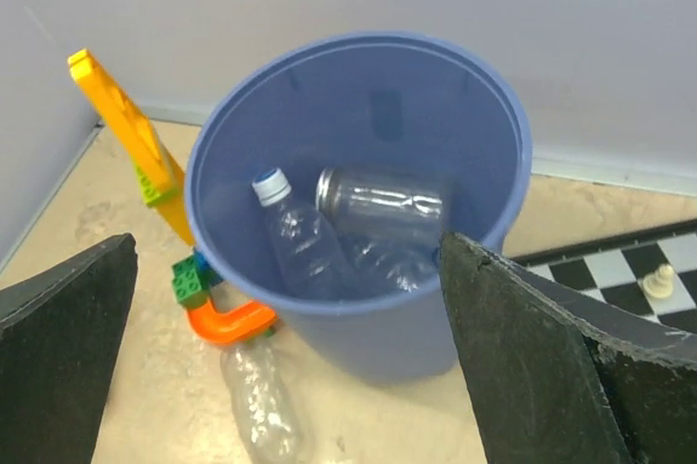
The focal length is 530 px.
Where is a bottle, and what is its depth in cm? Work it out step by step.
Pixel: (315, 269)
Edge pixels: (274, 253), (330, 225)
Size in the image = √((330 − 274)² + (253 − 225)²) = 63 px
Real size ≈ 5.6 cm
Distance from the camera = focal length × real size ÷ size in the image = 530 × 5.6 ÷ 63 = 47.1 cm
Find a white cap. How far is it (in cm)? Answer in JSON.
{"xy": [269, 185], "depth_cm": 46.9}
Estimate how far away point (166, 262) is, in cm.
70.3
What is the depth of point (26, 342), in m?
0.084
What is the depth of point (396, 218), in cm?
50.1
